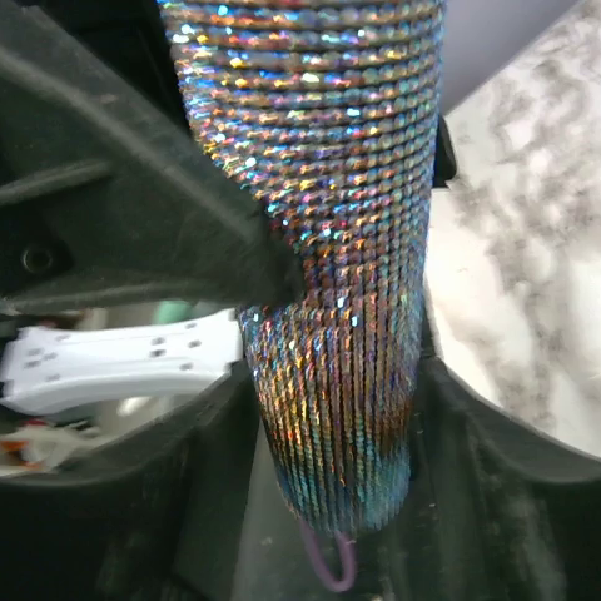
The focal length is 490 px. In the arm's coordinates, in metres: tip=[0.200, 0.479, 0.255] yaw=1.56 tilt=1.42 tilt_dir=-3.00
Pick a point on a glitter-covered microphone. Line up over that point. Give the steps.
Glitter-covered microphone: pixel (311, 94)
Where the gripper would land: (342, 368)
Gap right in the image ≈ 0.068 m (measured in the arm's xy plane; from this camera angle, the point appears left of the landing spot)
Gap up in the image ≈ 0.001 m
Image right, in the arm's axes = (cos(yaw), sin(yaw)) = (cos(1.56), sin(1.56)) = (0.011, 1.000)
Image up, in the arm's axes = (-sin(yaw), cos(yaw)) = (-1.000, 0.011)
Move = gap right × image right + gap up × image up = 0.068 × (0.011, 1.000) + 0.001 × (-1.000, 0.011) = (0.000, 0.068) m
New position = tip + move = (0.200, 0.479) + (0.000, 0.068) = (0.200, 0.547) m
Distance to move = √(0.000² + 0.068²) = 0.068 m
Already lined up (within 0.02 m)? 0.068 ≥ 0.02, so no
